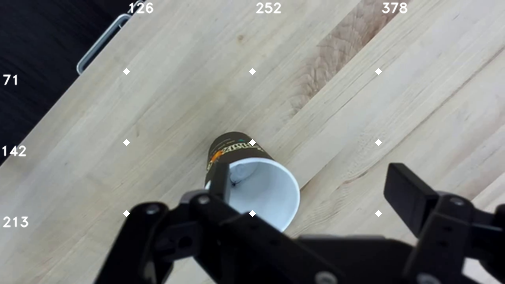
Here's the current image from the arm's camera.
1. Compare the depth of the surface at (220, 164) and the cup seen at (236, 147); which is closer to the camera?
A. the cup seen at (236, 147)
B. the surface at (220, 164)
B
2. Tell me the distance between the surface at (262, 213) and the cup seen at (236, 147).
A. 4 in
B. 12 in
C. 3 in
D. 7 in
C
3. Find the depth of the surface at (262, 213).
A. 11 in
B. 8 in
A
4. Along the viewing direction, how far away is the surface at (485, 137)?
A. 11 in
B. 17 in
B
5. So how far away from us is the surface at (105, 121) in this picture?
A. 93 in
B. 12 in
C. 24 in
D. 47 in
B
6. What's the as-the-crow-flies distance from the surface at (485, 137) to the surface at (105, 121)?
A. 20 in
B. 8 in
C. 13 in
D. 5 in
A
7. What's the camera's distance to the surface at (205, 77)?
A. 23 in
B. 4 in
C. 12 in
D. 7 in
C
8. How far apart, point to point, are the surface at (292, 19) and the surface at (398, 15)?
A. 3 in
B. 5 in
B
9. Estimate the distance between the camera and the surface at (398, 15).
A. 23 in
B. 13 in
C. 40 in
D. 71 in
B
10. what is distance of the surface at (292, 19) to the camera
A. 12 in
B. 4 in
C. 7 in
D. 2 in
A
